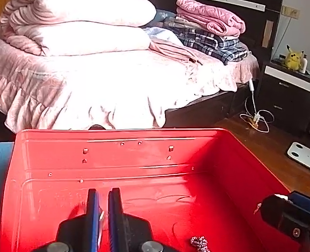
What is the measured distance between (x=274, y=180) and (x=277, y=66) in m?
1.94

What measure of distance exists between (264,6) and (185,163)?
7.714 ft

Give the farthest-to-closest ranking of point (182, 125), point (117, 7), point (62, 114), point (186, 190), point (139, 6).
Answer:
point (182, 125), point (139, 6), point (117, 7), point (62, 114), point (186, 190)

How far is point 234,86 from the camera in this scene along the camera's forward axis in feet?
5.96

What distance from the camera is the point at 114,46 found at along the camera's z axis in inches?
46.69

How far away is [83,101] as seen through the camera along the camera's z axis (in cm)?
86.8

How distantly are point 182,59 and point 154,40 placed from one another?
20.0cm

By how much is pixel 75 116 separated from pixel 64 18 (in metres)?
0.41

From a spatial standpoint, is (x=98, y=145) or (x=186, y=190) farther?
(x=186, y=190)

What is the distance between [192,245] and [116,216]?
178 millimetres

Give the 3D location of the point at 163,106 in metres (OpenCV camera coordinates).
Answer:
(0.041, -0.085, 1.197)

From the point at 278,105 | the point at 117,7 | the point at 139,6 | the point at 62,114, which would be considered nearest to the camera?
the point at 62,114

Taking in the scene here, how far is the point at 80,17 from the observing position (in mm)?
1000

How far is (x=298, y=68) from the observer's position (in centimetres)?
188.3

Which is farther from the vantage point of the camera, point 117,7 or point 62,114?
point 117,7

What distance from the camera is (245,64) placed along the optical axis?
1957 mm

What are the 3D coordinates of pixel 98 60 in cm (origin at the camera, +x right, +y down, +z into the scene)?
(-22.6, -26.5, 105.1)

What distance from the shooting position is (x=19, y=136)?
235 millimetres

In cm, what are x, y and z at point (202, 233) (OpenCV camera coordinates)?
(5.3, 11.0, 26.2)

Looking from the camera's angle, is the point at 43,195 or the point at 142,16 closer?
the point at 43,195

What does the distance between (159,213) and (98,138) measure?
104 millimetres

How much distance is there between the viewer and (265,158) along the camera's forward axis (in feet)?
5.08

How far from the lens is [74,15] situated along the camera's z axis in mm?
973
